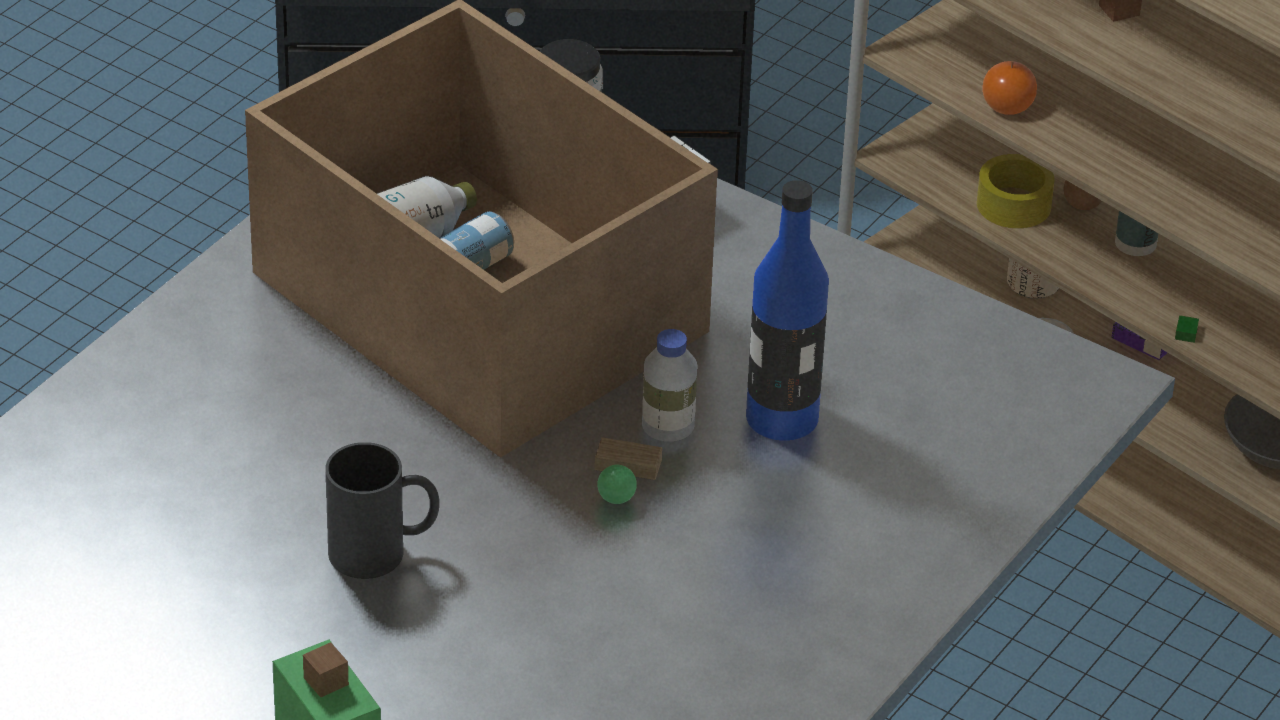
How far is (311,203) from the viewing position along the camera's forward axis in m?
4.169

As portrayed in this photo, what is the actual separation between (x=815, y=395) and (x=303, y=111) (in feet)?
2.048

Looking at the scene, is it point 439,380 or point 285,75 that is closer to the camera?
point 439,380

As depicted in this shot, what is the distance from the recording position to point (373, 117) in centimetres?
432.5

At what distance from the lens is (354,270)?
4165 millimetres

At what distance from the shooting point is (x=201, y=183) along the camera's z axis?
593.0cm

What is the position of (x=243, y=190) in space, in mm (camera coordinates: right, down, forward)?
(-586, -251, 5920)

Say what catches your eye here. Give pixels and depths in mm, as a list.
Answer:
- bottle (788, 326): 4045 mm
- cube (325, 669): 3714 mm

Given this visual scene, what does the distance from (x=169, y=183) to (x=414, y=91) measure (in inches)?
64.53

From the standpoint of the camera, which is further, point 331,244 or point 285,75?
point 285,75

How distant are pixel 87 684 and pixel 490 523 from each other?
0.449 metres

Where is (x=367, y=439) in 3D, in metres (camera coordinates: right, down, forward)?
(-0.281, 0.082, 4.130)

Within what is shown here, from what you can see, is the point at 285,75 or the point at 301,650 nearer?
the point at 301,650

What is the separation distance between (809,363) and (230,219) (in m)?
1.953

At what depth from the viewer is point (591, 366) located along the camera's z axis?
4.148 metres

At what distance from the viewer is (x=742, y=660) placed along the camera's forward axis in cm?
390.1

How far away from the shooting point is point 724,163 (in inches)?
229.95

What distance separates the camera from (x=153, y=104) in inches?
239.06
